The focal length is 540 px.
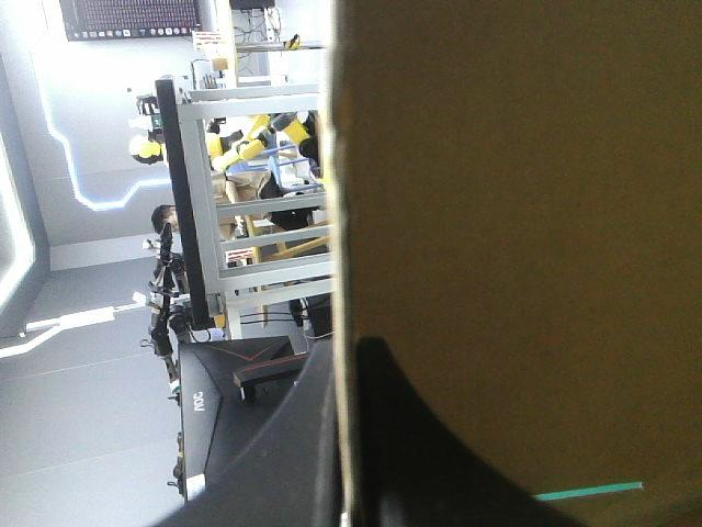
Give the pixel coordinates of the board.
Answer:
[516,220]

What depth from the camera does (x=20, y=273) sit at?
4289 millimetres

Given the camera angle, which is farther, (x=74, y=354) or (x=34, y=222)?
(x=34, y=222)

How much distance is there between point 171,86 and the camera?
1.514m

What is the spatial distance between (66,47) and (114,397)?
2.861 meters

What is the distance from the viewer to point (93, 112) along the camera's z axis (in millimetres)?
4583

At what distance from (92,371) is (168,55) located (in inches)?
104.60

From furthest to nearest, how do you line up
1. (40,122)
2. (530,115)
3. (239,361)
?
(40,122) > (239,361) > (530,115)

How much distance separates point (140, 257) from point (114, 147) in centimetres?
99.2

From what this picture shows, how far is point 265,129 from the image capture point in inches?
121.90

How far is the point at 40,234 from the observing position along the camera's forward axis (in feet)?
15.345

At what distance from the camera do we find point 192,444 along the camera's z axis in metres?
1.318

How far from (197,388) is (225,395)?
0.086 m

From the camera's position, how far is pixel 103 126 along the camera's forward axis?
15.211 feet

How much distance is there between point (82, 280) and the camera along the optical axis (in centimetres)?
459.7

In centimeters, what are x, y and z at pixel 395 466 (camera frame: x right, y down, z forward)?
(0.6, 3.0, 7.1)

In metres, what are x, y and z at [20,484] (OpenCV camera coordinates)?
(-1.621, 1.235, 2.720)

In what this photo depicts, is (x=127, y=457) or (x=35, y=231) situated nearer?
(x=127, y=457)
